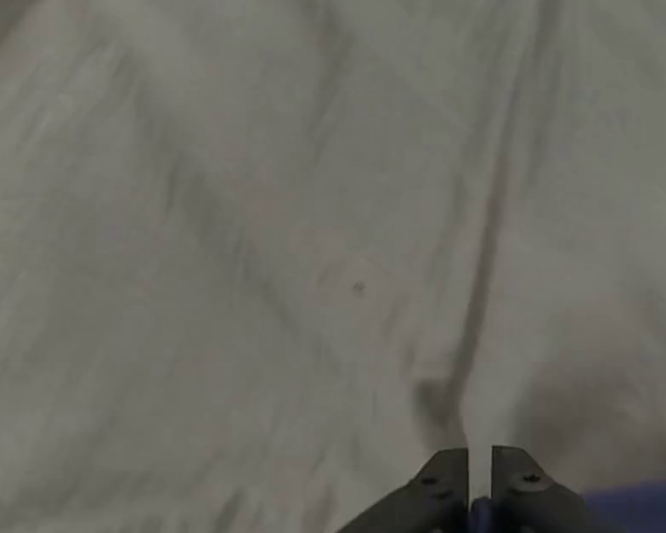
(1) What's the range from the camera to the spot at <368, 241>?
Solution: 17.0 centimeters
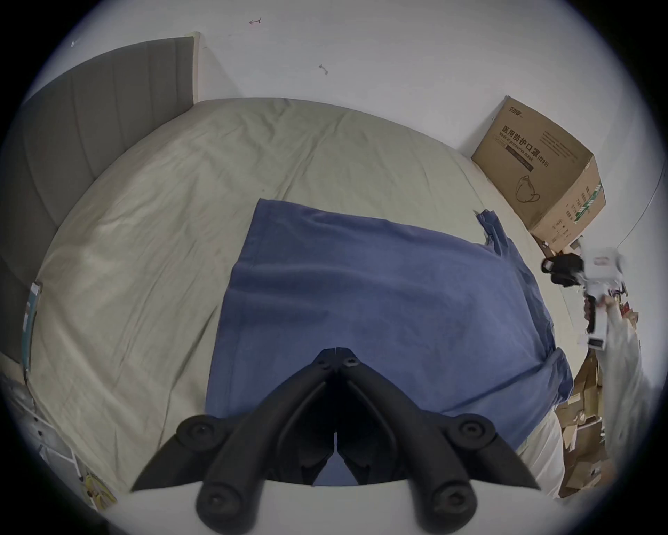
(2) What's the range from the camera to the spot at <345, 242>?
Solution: 23.9 centimeters
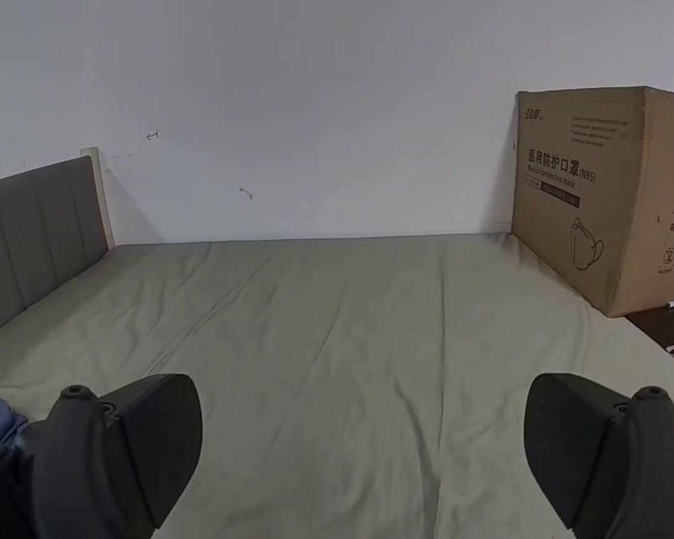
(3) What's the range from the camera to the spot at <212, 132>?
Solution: 107.1 centimeters
